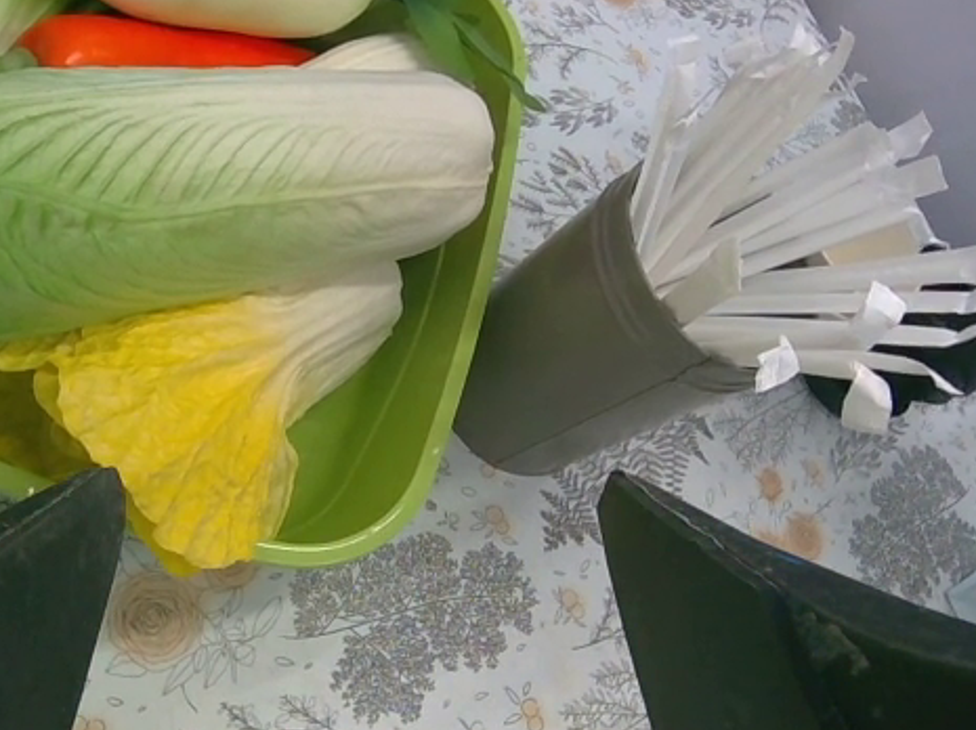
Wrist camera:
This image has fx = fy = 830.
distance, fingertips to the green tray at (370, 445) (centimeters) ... 23.0
